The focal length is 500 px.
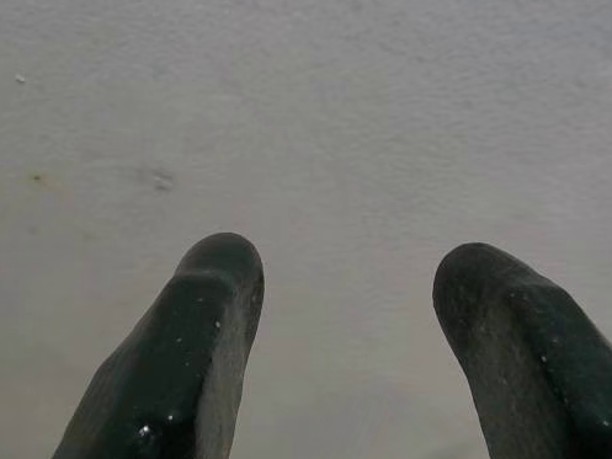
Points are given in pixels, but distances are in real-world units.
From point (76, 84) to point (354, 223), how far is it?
16.0 centimetres

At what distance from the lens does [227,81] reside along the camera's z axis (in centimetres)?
24.1

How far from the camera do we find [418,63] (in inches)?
8.74

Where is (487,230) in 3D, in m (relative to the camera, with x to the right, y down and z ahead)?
(0.096, 0.001, 0.265)

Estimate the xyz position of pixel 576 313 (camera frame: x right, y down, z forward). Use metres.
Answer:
(0.038, 0.012, 0.070)

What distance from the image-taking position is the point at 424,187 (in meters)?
0.257

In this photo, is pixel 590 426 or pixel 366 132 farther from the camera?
pixel 366 132

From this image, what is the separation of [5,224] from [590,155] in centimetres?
33.6

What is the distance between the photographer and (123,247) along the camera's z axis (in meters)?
0.314

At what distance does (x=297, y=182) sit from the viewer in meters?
0.267

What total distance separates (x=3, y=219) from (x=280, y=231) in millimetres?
177

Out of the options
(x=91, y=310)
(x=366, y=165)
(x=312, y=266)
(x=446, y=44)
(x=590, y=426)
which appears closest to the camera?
(x=590, y=426)

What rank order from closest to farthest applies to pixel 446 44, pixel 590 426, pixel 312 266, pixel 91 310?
pixel 590 426, pixel 446 44, pixel 312 266, pixel 91 310

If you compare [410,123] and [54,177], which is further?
[54,177]

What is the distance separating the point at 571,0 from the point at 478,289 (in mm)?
173

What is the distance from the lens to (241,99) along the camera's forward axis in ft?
0.804

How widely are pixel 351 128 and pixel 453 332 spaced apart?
0.164 m

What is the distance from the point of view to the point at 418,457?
38.5 centimetres

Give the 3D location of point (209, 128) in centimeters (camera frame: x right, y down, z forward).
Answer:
(-4.9, -5.2, 25.7)

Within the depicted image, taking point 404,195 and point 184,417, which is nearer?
point 184,417

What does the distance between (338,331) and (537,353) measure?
0.864 ft

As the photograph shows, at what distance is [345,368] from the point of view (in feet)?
1.118

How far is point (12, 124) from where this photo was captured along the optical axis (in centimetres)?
27.4
